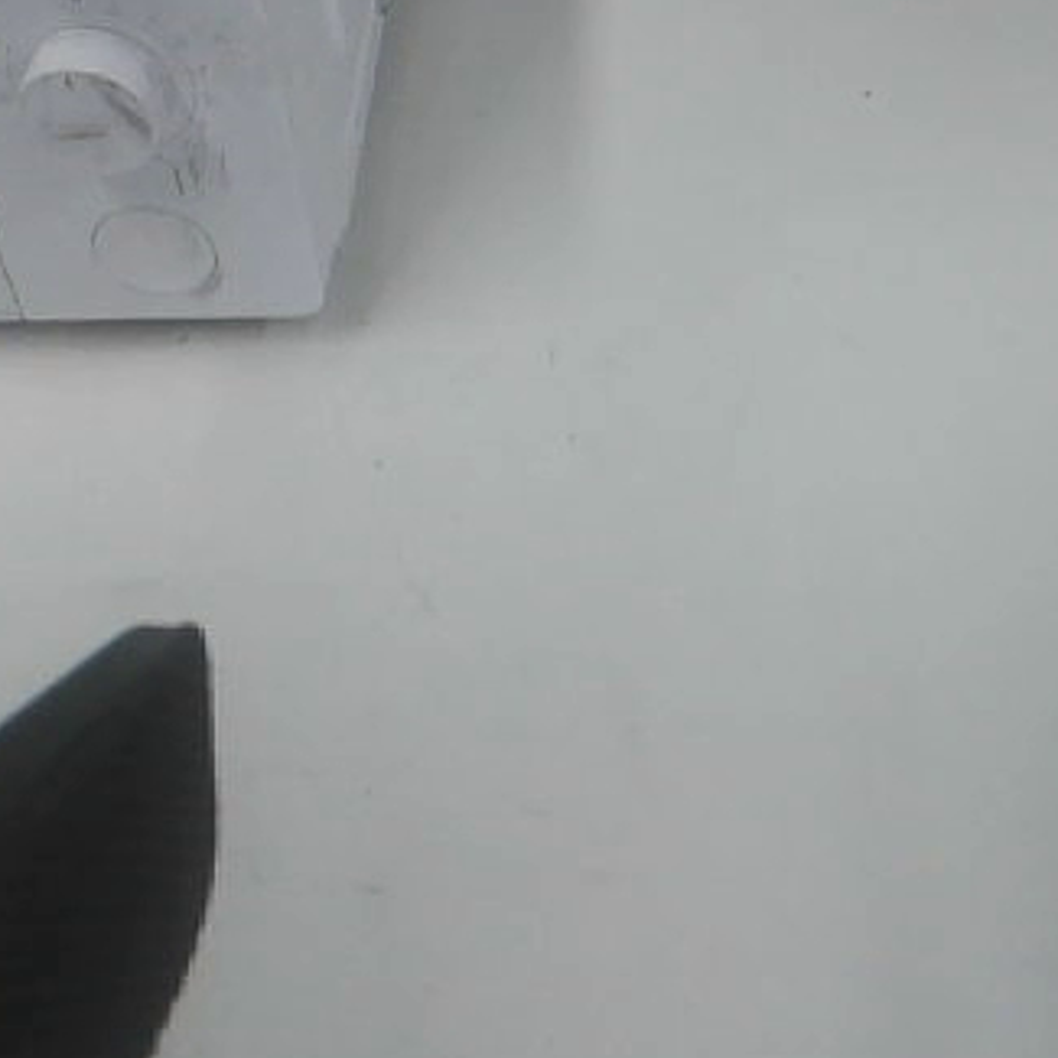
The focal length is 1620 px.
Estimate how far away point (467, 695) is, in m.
0.440
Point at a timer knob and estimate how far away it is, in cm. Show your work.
Pixel: (102, 99)
Edge pixels: (56, 147), (150, 52)
Size in the image = √((150 - 56)² + (147 - 52)²) = 134 px
Physical size ≈ 3.6 cm
Depth = focal length · physical size / size in the image = 1620 · 3.6 / 134 = 43.5 cm
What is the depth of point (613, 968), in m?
0.390
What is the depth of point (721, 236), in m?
0.566
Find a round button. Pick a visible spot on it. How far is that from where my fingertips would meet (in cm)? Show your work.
Where the fingertips would meet: at (684, 738), depth ≈ 12.0 cm
Round button: at (151, 249), depth ≈ 48.9 cm
Forward = object depth - fingertip depth = 48.9 - 12.0 = 36.9 cm
Right of the fingertips ≈ -15.9 cm
Down from the fingertips ≈ -5.1 cm
Straight-line distance = √(forward² + right² + down²) = √(36.9² + (-15.9)² + (-5.1)²) = 40.5 cm
